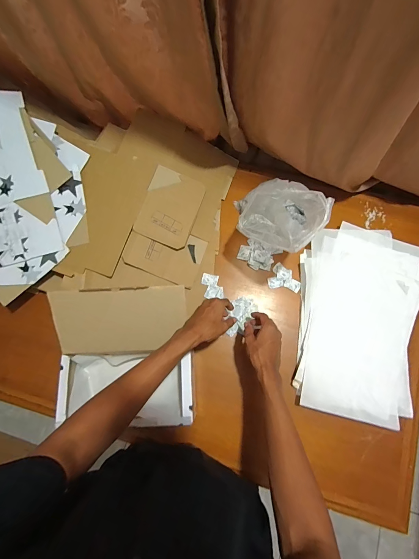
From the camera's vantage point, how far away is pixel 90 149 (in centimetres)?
71.4

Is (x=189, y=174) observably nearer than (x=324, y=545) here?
No

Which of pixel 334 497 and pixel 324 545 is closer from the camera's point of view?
pixel 324 545

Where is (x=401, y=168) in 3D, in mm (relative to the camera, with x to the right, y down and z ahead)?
(434, -250, 629)

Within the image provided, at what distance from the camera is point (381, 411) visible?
61.1 cm

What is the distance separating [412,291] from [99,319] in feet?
2.404

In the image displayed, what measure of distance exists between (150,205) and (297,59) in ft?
1.340

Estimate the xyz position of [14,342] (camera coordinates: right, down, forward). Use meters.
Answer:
(-0.474, 0.154, 0.677)

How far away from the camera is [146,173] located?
0.696 m

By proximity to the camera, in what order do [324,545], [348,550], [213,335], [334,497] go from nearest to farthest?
[324,545] → [213,335] → [334,497] → [348,550]

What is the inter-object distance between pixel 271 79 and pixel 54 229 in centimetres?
55.9

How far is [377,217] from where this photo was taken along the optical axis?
74.4cm

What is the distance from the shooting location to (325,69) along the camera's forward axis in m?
0.448

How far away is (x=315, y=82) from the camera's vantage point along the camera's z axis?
0.476 meters

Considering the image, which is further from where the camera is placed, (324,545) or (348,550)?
(348,550)

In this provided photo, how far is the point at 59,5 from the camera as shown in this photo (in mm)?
464

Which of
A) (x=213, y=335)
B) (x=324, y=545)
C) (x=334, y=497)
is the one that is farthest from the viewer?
(x=334, y=497)

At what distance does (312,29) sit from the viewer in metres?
0.401

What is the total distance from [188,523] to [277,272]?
545 millimetres

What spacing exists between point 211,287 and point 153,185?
29.4 cm

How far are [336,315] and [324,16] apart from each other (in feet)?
1.829

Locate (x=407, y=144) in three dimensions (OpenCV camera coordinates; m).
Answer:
(0.399, -0.272, 0.562)

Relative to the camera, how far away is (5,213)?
0.655m
